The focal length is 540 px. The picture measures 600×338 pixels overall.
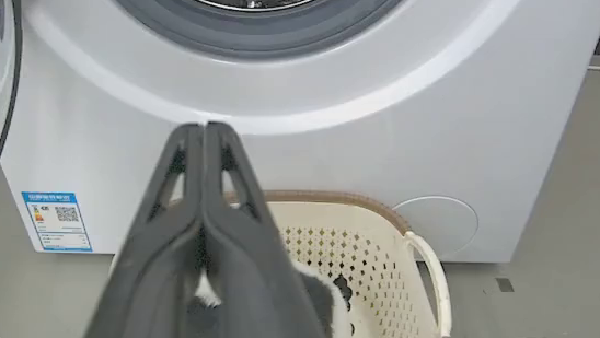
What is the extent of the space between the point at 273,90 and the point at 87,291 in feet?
1.20

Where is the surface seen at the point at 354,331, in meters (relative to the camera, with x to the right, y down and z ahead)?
(0.054, 0.173, 0.610)

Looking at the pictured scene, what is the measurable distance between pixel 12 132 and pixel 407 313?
44.9 centimetres

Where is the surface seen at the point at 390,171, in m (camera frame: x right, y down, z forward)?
(0.093, 0.001, 0.596)

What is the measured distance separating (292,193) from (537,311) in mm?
328

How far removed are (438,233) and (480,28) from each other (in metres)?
0.26

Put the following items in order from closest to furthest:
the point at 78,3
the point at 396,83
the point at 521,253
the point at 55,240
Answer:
the point at 78,3
the point at 396,83
the point at 55,240
the point at 521,253

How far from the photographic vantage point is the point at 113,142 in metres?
0.56

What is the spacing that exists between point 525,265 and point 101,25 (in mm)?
597

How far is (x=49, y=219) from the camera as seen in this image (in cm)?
63.6

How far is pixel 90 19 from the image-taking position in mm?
481

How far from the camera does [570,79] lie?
20.70 inches

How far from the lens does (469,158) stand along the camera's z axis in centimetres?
58.7

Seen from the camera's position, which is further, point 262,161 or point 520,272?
point 520,272

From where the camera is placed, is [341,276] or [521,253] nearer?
[341,276]

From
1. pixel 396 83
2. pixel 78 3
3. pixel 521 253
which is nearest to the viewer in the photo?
pixel 78 3

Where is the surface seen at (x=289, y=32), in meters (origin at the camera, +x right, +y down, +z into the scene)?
(-0.011, -0.130, 0.505)

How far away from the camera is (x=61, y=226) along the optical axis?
64.5 cm

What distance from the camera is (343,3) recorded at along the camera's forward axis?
0.49 m

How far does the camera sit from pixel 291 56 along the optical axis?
520 mm

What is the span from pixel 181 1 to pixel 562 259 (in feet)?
1.91

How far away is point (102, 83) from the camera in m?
0.51
